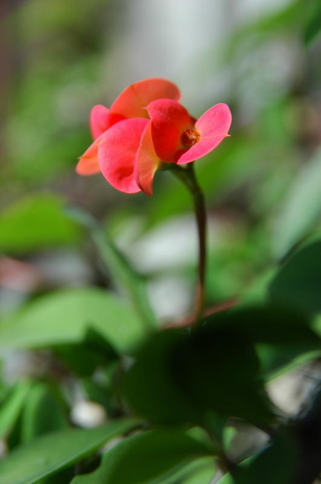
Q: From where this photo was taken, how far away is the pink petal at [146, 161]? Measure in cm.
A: 11.9 cm
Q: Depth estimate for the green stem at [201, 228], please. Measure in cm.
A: 13.1 cm
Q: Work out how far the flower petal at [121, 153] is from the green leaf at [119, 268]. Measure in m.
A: 0.036 m
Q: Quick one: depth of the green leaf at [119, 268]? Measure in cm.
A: 15.1 cm
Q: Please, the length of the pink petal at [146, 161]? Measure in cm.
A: 1.2 cm
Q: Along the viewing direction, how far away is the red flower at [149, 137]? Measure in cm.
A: 11.8 cm
